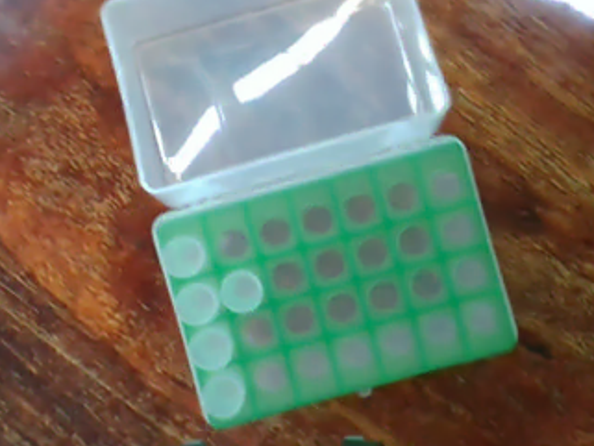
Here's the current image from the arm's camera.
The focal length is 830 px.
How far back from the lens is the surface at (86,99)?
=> 45.2 centimetres from the camera.
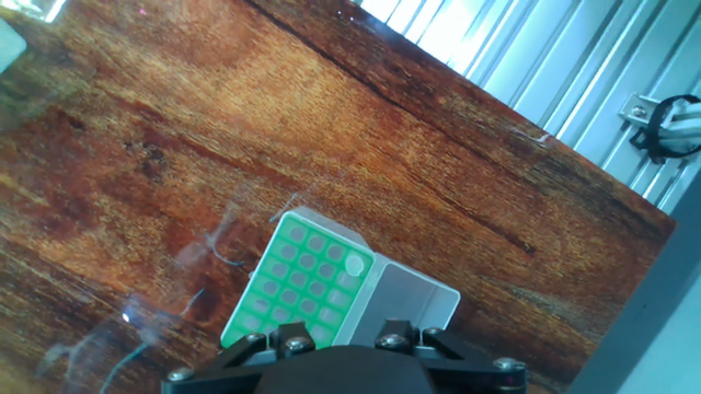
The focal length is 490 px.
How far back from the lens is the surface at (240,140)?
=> 53.5 centimetres from the camera.
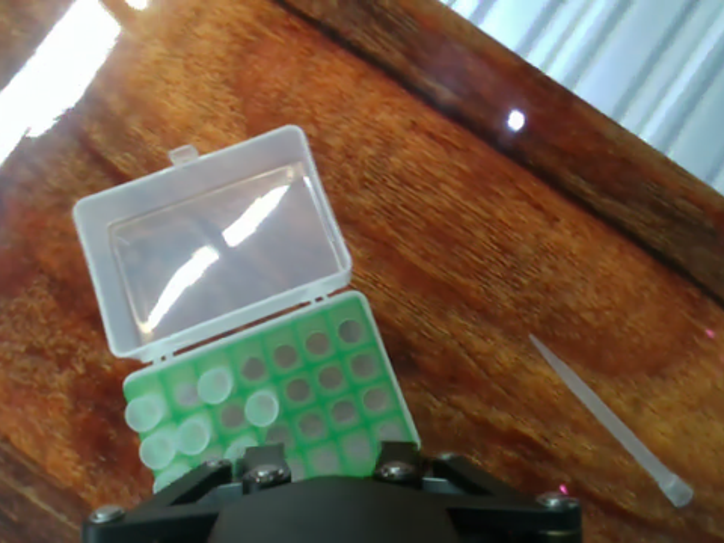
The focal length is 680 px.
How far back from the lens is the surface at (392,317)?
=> 46.7 centimetres from the camera.
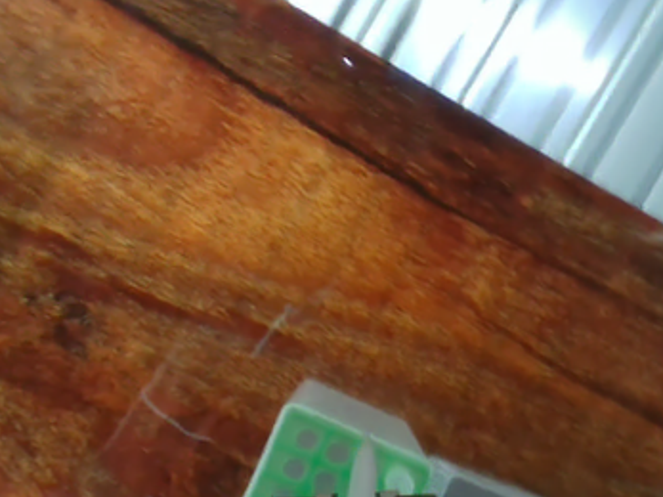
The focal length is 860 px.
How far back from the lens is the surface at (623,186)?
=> 58.5 centimetres from the camera.
